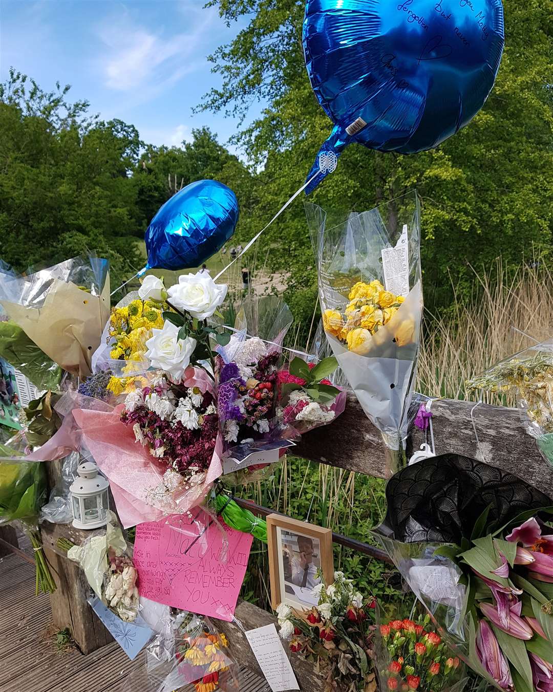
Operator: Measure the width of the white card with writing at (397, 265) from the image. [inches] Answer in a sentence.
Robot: The width across the white card with writing at (397, 265) works out to 2.0 in.
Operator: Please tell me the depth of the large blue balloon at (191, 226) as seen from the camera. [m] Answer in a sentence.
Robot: In camera coordinates, the large blue balloon at (191, 226) has a depth of 1.996 m.
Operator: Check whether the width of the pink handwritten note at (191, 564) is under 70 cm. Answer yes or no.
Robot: yes
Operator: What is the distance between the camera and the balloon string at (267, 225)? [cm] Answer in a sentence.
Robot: Looking through the camera, the balloon string at (267, 225) is about 160.7 cm away.
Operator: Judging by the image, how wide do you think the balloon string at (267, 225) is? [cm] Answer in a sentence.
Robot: The balloon string at (267, 225) is roughly 0.4 cm across.
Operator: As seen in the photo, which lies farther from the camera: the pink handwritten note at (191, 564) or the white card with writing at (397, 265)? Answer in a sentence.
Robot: Of the two, the pink handwritten note at (191, 564) and the white card with writing at (397, 265), the farther is the pink handwritten note.
